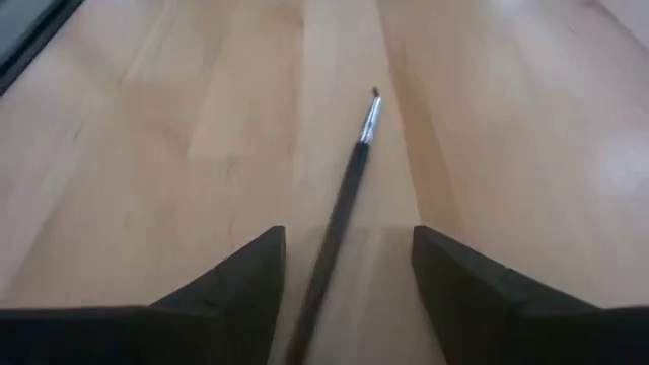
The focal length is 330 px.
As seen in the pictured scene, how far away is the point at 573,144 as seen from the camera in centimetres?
13.4

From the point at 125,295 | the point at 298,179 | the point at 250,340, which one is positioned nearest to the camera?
the point at 250,340

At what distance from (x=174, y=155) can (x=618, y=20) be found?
24.7cm

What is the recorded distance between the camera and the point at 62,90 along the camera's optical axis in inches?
6.19

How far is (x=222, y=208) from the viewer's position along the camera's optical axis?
0.391 feet

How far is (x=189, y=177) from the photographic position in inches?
5.00

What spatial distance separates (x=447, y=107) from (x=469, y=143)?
0.070ft

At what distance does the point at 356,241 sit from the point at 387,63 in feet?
0.326

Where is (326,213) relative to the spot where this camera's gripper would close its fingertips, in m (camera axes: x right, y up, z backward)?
(-0.009, 0.008, -0.008)

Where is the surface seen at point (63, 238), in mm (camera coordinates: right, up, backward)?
(-90, -19, -113)

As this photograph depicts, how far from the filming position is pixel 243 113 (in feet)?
0.480

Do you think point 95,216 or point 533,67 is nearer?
point 95,216

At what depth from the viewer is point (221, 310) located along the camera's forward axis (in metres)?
0.056

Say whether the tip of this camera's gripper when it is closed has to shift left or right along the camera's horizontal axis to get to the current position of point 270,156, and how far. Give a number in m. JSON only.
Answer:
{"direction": "left", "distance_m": 0.031}

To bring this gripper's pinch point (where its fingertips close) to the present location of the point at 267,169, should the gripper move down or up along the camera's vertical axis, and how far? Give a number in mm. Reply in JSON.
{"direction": "up", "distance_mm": 24}

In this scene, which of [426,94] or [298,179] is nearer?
[298,179]

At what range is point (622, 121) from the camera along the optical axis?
14.1 cm

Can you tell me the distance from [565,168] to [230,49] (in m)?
0.164

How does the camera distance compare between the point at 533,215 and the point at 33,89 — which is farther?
the point at 33,89

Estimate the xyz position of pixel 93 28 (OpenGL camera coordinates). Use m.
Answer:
(-0.131, 0.090, -0.188)

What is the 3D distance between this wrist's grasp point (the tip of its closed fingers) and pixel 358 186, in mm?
23

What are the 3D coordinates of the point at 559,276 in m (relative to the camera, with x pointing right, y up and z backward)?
(0.075, -0.029, -0.103)

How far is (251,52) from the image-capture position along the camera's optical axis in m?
0.172

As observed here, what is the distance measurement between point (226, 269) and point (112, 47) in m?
0.168

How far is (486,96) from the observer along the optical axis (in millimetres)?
151

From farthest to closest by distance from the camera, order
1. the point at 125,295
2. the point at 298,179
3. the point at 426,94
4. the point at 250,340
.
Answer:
the point at 426,94 > the point at 298,179 > the point at 125,295 > the point at 250,340

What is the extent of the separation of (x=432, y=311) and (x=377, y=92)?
0.099 meters
